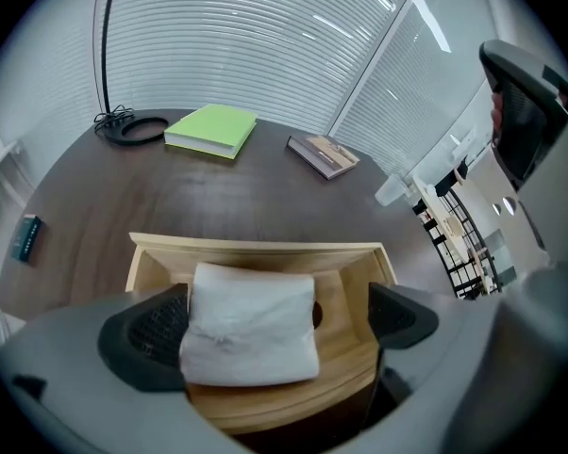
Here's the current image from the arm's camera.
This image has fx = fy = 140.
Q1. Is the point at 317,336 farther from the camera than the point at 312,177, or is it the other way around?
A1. The point at 312,177

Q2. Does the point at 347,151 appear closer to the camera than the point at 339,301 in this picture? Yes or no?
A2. No

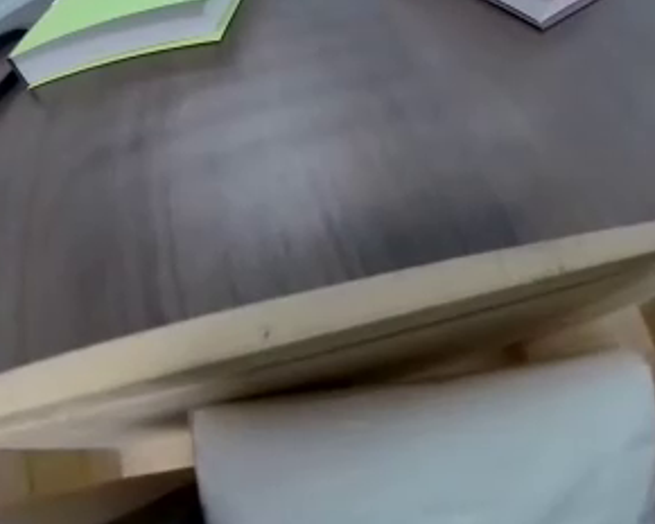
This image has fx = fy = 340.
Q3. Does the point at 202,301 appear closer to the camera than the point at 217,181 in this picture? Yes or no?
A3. Yes

